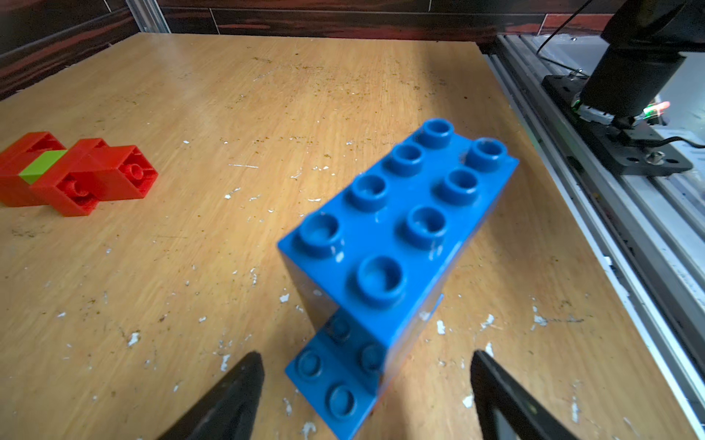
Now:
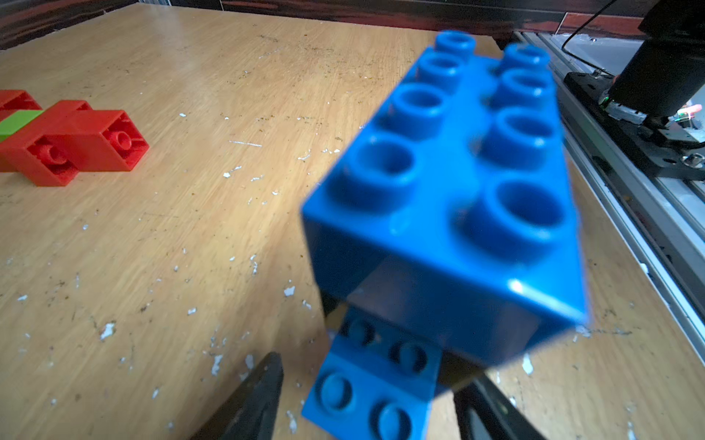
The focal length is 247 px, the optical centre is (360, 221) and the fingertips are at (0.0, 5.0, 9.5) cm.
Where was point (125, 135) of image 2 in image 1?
[137, 167]
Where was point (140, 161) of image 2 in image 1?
[151, 188]
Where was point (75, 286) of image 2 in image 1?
[104, 303]
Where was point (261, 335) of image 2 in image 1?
[261, 336]
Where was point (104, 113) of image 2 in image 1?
[119, 149]
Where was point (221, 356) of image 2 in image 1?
[229, 356]
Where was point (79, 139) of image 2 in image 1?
[99, 174]
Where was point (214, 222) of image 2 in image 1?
[218, 241]
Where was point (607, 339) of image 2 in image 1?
[561, 327]
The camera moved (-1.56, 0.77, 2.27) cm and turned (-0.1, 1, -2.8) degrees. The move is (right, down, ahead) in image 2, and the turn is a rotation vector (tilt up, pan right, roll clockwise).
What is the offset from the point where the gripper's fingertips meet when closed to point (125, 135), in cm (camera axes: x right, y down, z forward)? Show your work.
Match in image 1: (137, 167)
Lens distortion: small, but non-square pixels can throw off triangulation
Estimated depth ≈ 19.6 cm
Right of the camera ≈ -18.7 cm
Down from the camera ≈ -6.4 cm
From the fingertips = (right, down, depth) − fingertips = (-18.7, -6.4, 19.6) − (0.0, 5.0, 9.5) = (-18.7, -11.4, 10.1) cm
Would closing now pinch that exact spot? no
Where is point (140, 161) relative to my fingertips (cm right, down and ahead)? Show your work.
Match in image 1: (151, 188)
Lens distortion: small, but non-square pixels can throw off triangulation
Estimated depth ≈ 20.4 cm
Right of the camera ≈ -18.2 cm
Down from the camera ≈ -4.7 cm
From the fingertips = (right, down, depth) − fingertips = (-18.2, -4.7, 20.4) − (0.0, 5.0, 9.5) = (-18.2, -9.7, 10.9) cm
Would closing now pinch that exact spot? no
